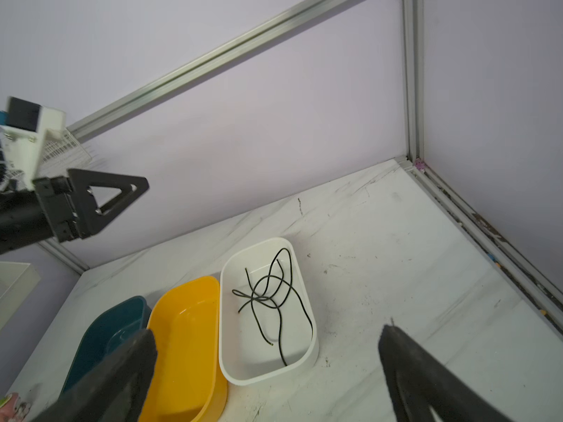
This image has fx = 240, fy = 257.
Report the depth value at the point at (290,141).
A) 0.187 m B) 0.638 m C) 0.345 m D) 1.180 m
B
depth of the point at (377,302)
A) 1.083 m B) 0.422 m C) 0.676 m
B
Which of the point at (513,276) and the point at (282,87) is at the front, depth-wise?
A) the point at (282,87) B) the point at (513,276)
B
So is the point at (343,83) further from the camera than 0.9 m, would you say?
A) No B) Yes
A
